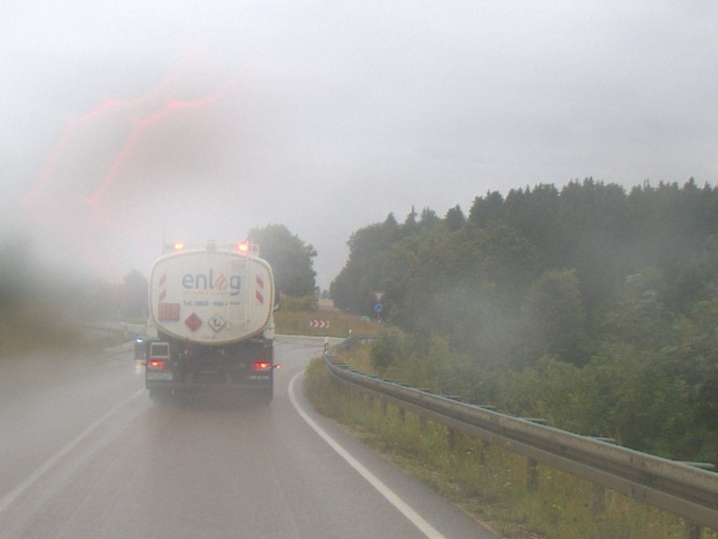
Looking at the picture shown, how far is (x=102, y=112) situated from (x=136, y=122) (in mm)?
655

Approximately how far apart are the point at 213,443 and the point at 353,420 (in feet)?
10.5

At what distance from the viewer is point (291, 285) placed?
2395cm

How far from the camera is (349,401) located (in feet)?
79.6

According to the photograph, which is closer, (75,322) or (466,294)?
(75,322)

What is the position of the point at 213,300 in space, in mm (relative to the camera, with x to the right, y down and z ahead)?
(-2727, 553, 23809)

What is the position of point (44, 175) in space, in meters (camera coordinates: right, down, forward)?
(-5.82, -1.68, 23.46)

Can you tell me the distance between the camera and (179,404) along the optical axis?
77.6 feet

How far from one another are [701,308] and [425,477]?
204 inches

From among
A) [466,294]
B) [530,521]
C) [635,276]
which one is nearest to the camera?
[530,521]

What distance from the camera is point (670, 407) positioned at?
15371mm

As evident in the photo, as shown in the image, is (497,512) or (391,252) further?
(391,252)

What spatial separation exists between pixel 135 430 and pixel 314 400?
11.1ft

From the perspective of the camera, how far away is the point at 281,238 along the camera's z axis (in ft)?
78.8

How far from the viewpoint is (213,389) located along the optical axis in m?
23.7

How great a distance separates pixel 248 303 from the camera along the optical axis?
23903 millimetres

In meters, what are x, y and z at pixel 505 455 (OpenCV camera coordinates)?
(1.38, 1.67, 12.26)

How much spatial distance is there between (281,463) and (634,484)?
15.6 metres

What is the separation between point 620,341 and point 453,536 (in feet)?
22.7

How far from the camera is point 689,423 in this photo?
15.5 meters

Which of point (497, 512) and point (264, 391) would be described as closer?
point (497, 512)

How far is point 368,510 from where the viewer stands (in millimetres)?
10906

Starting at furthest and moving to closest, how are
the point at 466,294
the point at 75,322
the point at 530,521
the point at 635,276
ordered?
the point at 466,294 → the point at 75,322 → the point at 635,276 → the point at 530,521
